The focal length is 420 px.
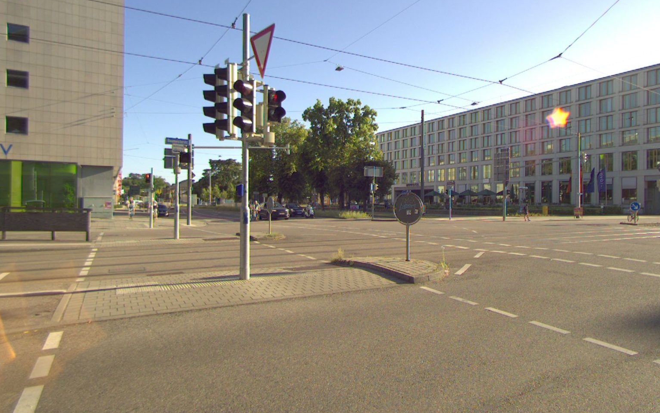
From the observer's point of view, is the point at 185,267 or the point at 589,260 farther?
the point at 589,260

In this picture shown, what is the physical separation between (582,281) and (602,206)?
6767 centimetres

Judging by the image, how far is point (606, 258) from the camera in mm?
9935

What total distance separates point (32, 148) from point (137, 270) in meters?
31.5

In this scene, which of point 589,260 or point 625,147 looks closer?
point 589,260

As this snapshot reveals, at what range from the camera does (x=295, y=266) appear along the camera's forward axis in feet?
27.2

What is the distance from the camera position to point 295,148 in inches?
2540

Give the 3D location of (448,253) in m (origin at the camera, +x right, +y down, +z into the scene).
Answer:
(2.97, 1.13, 10.50)

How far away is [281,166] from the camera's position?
78975 millimetres

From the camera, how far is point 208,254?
35.6 ft

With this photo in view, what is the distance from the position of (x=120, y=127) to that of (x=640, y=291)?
3758 cm

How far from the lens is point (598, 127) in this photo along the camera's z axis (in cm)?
7178

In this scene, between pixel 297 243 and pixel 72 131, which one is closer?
pixel 297 243

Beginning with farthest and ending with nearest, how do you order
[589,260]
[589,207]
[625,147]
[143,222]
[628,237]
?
1. [625,147]
2. [589,207]
3. [143,222]
4. [628,237]
5. [589,260]

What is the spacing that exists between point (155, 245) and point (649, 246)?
47.6ft

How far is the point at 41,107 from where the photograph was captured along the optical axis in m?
33.5

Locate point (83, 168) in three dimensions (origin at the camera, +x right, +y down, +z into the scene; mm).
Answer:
(-19640, -2911, 35073)

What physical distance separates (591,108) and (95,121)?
250 feet

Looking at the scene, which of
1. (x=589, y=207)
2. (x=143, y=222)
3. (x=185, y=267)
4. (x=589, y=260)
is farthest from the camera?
(x=589, y=207)

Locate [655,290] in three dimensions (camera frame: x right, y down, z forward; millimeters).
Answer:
(5244, 1298, 6592)

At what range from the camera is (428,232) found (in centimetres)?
1784

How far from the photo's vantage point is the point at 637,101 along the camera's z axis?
217 ft

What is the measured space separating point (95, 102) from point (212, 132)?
33163 millimetres
